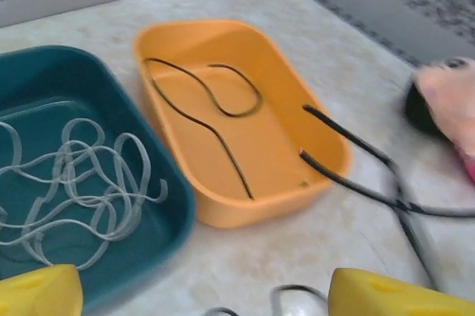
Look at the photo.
Question: Which way should the camera turn, right or left, for the doll located at 469,123 to still be visible after whatever is at the centre of the current view has left the frame?
1) right
2) left
Answer: 1

Question: If the doll located at 469,123 were pushed directly away from the centre of the photo, which way would it move in the image, left or right?
1) left
2) right
Answer: 2

